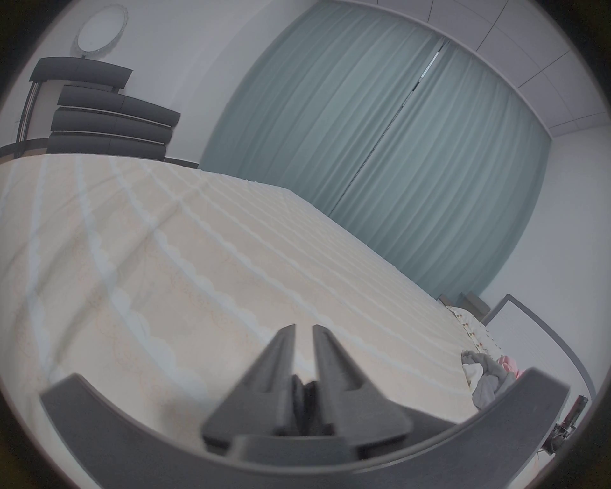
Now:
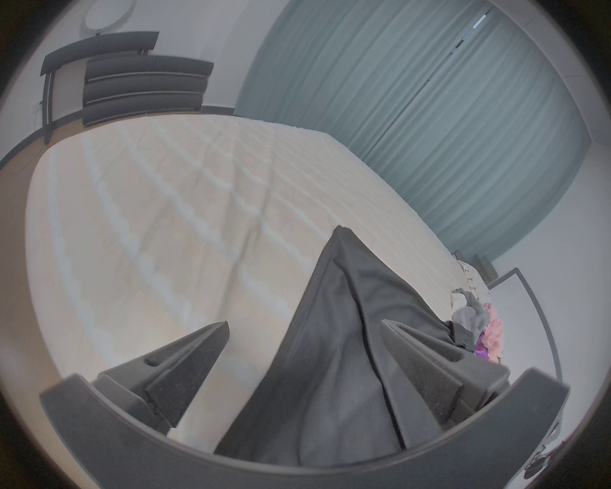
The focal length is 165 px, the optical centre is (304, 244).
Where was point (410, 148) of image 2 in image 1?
[378, 197]
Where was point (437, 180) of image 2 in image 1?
[410, 226]
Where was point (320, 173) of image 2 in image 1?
[259, 236]
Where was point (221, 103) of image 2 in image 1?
[184, 157]
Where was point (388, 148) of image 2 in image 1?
[354, 200]
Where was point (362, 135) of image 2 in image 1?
[326, 188]
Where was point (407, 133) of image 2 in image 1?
[373, 182]
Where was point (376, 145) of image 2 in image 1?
[342, 198]
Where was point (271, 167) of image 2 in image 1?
[154, 231]
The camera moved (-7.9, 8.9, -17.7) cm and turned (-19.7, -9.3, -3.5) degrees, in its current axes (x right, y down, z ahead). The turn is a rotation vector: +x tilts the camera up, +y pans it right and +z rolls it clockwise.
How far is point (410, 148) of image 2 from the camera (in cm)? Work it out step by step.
In image 1: (378, 197)
Lens distortion: too large to triangulate
Estimated depth ~ 109.7 cm
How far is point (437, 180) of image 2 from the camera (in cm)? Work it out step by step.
In image 1: (410, 226)
Lens distortion: too large to triangulate
Estimated depth ~ 110.8 cm
